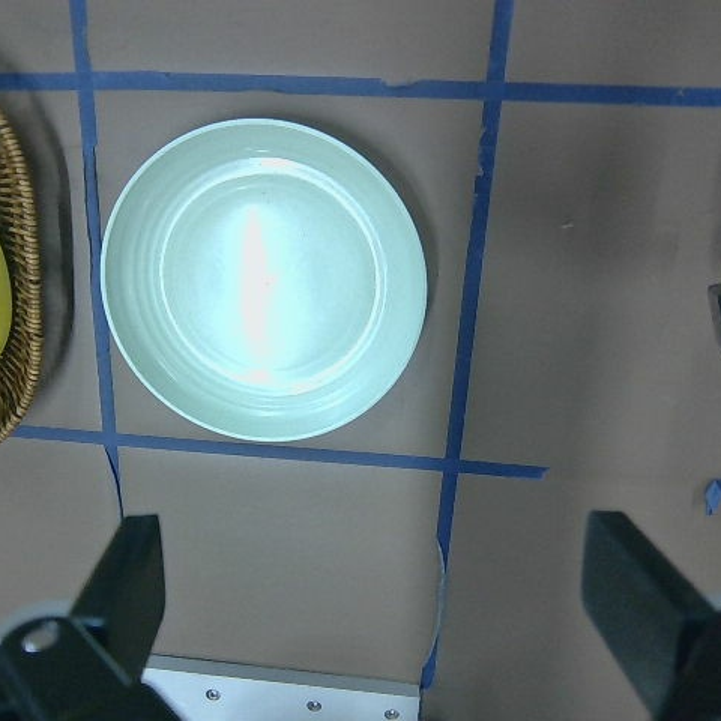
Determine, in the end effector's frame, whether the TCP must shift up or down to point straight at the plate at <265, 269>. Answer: up
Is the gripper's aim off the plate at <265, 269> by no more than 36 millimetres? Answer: no
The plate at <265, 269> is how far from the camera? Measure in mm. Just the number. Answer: 434
